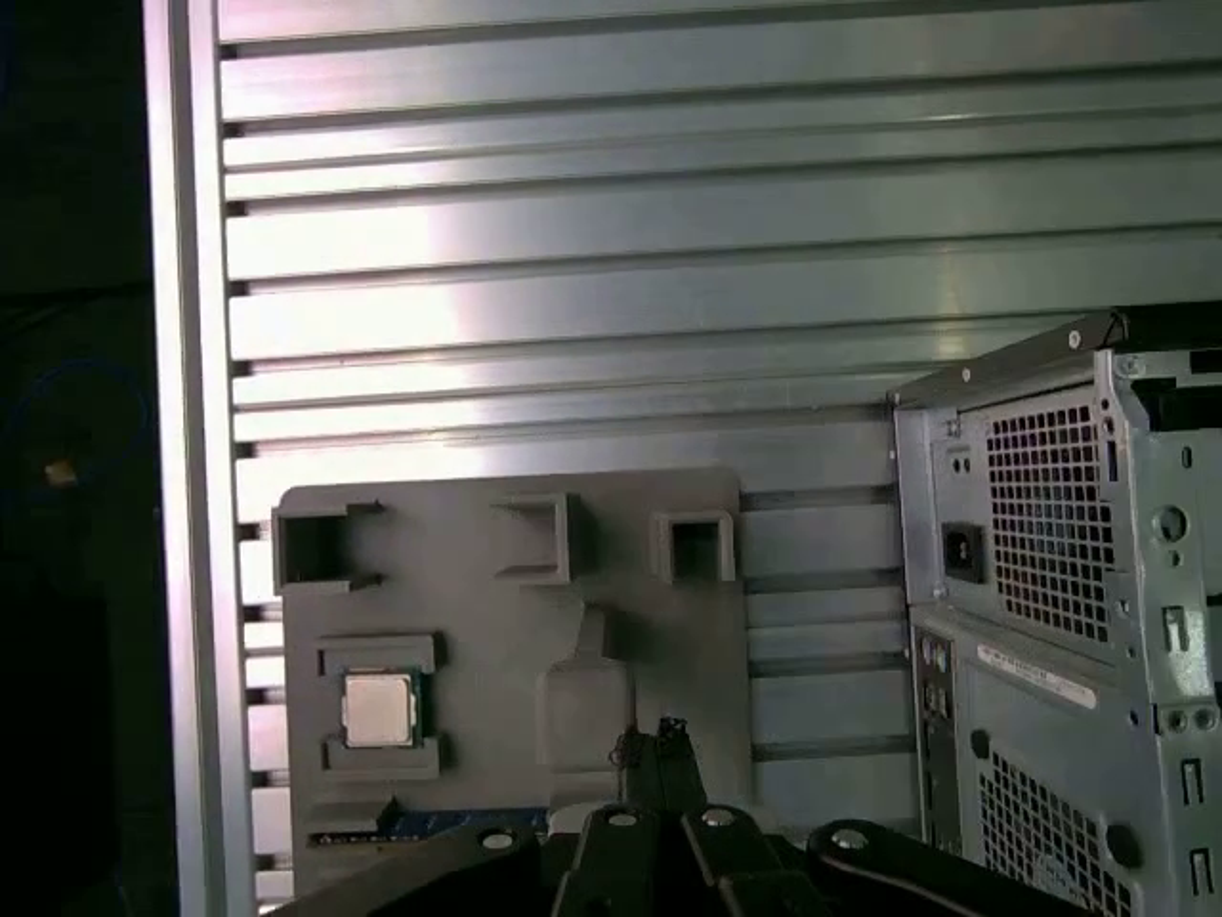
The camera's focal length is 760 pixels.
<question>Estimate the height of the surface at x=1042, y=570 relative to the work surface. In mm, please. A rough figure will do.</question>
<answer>Roughly 97 mm.</answer>
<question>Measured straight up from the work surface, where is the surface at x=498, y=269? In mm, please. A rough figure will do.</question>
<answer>Roughly 0 mm.</answer>
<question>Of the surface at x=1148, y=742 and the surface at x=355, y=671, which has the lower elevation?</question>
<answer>The surface at x=355, y=671.</answer>
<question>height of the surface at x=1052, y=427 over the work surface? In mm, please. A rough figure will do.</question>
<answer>Roughly 111 mm.</answer>
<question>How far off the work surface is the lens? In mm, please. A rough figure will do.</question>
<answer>Roughly 362 mm.</answer>
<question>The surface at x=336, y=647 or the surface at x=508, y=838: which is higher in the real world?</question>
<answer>The surface at x=508, y=838.</answer>
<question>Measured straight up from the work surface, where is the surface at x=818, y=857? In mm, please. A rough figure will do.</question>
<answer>Roughly 257 mm.</answer>
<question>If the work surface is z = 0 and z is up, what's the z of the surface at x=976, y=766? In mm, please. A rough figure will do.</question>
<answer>Roughly 66 mm.</answer>
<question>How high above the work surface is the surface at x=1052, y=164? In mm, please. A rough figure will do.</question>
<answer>Roughly 0 mm.</answer>
